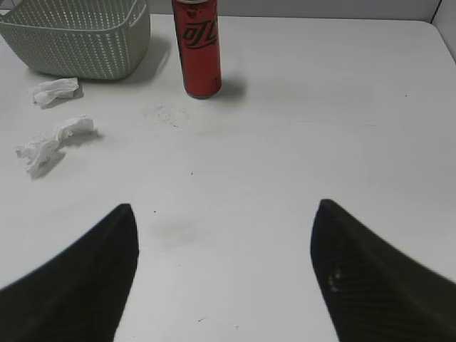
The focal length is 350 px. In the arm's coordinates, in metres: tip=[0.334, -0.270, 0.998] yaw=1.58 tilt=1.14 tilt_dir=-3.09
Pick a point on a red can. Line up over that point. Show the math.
Red can: at (196, 46)
Spot straight below the gripper: below the image
Offset right in the image ≈ -0.046 m
Offset up in the image ≈ 0.354 m
Image right, in the arm's axes = (cos(yaw), sin(yaw)) = (cos(1.58), sin(1.58)) = (-0.009, 1.000)
Image up, in the arm's axes = (-sin(yaw), cos(yaw)) = (-1.000, -0.009)
Move = offset right × image right + offset up × image up = -0.046 × (-0.009, 1.000) + 0.354 × (-1.000, -0.009) = (-0.354, -0.049) m
Goal = tip + move = (0.334, -0.270) + (-0.354, -0.049) = (-0.020, -0.319) m
Length of the move = √((-0.354)² + (-0.049)²) = 0.357 m
Already lined up (within 0.02 m)? 0.357 ≥ 0.02, so no
